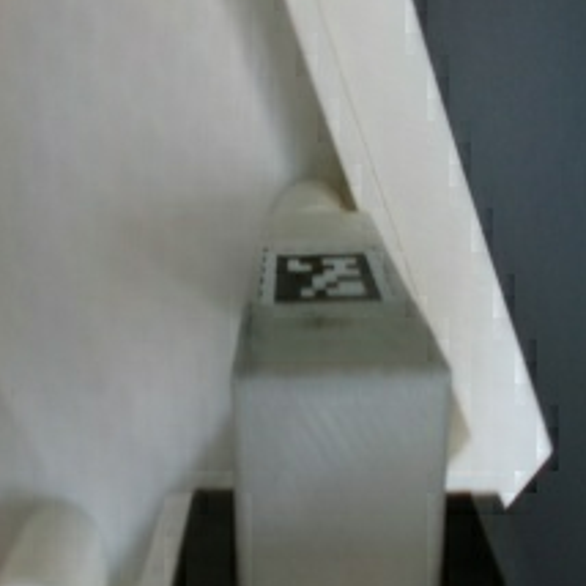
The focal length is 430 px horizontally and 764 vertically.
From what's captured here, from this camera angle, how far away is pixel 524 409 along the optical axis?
0.432 feet

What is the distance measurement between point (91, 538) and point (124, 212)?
0.233 ft

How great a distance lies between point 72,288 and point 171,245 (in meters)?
0.04

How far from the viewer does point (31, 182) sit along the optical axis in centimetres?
14.2

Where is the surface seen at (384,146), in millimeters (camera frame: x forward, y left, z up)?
(116, -25, 22)

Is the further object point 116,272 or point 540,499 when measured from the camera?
point 540,499

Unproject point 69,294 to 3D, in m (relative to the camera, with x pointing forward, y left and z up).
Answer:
(0.149, 0.076, 0.000)

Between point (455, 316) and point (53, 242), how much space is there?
0.13 meters

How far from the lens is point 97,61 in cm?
13.7

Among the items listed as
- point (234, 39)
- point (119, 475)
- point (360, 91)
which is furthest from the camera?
point (119, 475)

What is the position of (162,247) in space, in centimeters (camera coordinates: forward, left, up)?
(14.7, 4.4, 0.9)

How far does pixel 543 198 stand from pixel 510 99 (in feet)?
0.08

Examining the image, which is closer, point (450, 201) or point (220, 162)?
point (450, 201)

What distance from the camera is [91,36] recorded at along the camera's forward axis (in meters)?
0.14

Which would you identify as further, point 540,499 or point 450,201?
point 540,499

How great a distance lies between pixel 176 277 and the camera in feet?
0.49

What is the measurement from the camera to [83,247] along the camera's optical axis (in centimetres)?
14.7

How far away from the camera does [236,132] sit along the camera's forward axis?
0.14 meters

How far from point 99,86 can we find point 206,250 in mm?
44

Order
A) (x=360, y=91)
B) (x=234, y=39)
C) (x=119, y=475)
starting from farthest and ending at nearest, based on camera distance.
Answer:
(x=119, y=475) > (x=234, y=39) > (x=360, y=91)

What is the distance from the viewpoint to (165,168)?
143mm

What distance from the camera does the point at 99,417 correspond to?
0.16 m
